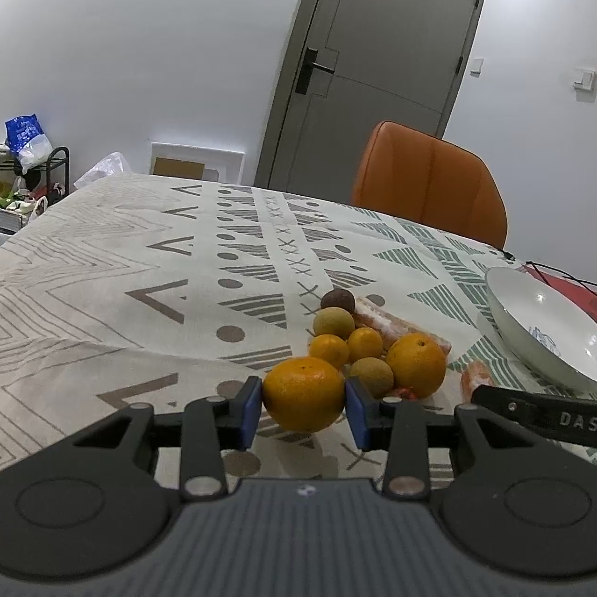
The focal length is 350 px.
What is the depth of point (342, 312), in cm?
24.0
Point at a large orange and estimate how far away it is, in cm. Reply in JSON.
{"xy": [302, 391], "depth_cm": 14.1}
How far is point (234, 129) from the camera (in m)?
1.464
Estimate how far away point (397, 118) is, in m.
1.534
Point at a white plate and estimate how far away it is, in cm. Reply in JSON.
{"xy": [546, 330], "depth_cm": 34.7}
